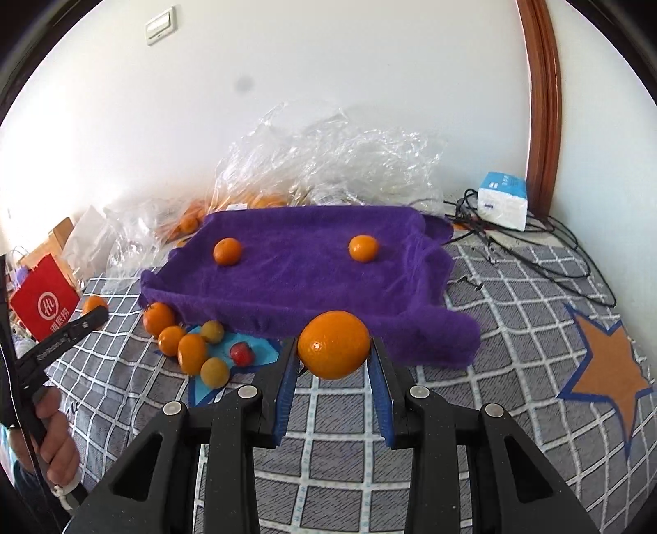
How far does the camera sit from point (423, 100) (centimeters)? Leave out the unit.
37.0
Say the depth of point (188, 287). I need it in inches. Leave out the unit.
11.9
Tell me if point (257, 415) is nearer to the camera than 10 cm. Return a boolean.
true
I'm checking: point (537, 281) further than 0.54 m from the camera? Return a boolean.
false
